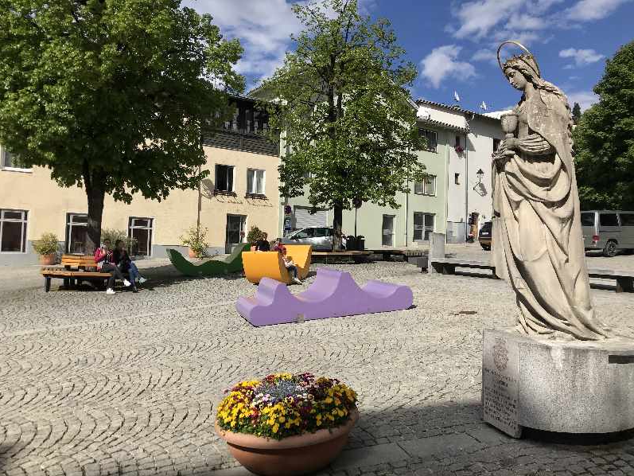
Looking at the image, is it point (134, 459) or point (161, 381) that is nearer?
point (134, 459)

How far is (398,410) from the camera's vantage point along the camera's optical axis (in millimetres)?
4825

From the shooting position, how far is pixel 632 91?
28466mm

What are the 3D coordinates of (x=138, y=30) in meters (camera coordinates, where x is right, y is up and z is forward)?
(-4.25, 4.92, 12.41)

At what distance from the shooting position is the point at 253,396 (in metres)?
3.77

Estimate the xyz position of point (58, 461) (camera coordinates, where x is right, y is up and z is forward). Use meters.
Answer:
(-1.93, -1.67, 3.91)

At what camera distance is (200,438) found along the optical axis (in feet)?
14.1

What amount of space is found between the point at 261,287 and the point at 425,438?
243 inches

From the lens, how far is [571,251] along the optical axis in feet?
13.8

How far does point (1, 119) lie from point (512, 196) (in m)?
11.9

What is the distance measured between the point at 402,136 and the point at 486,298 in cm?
1089

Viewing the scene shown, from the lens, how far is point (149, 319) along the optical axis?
375 inches

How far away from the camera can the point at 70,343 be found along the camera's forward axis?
25.1ft

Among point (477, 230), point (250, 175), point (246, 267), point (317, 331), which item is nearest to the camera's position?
point (317, 331)

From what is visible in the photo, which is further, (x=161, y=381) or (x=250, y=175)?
(x=250, y=175)

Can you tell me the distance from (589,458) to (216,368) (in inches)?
162

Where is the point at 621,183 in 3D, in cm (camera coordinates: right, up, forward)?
(1685, 301, 2893)

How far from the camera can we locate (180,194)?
89.5 ft

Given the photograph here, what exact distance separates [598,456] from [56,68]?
12447 mm

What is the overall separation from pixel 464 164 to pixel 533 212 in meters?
36.6

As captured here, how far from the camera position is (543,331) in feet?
13.6

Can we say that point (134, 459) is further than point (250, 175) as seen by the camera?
No

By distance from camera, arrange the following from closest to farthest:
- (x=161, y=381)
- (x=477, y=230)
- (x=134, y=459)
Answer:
(x=134, y=459)
(x=161, y=381)
(x=477, y=230)
